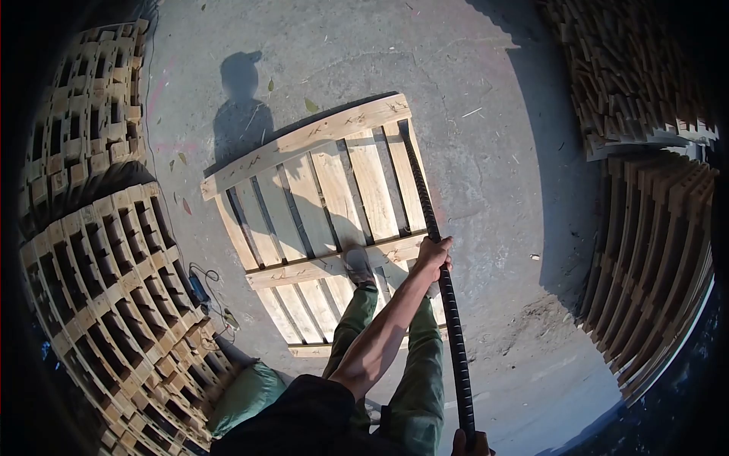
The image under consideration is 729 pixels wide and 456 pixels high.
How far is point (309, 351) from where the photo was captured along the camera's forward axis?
1.283m

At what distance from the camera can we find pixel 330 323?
1.177 metres

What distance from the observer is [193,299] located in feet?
4.167

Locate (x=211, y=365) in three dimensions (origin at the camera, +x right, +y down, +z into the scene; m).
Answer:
(-1.309, 1.098, 1.289)

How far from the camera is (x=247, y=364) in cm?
142.3

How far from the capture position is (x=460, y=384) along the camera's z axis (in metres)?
0.317

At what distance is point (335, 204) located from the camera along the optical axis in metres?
0.953

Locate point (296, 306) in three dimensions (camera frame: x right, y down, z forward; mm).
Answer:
(-425, 423, 1169)

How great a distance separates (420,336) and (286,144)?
33.96 inches

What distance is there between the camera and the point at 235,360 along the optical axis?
1407 mm

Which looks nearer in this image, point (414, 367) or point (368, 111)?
point (414, 367)

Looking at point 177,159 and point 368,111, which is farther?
point 177,159

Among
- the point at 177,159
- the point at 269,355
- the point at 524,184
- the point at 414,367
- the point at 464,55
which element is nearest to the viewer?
the point at 414,367

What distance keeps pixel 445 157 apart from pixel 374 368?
78.5cm

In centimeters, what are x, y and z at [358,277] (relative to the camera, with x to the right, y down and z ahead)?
(-6.9, 19.9, 95.0)

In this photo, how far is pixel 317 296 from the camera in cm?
112.6

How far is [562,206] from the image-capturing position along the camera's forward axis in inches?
34.67

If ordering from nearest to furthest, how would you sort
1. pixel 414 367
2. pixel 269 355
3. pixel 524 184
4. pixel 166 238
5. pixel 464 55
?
pixel 414 367, pixel 464 55, pixel 524 184, pixel 166 238, pixel 269 355

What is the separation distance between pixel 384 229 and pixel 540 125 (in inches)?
33.85

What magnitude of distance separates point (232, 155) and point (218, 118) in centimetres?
23.2

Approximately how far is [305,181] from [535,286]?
4.318 feet

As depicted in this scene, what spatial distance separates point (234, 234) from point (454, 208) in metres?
1.081
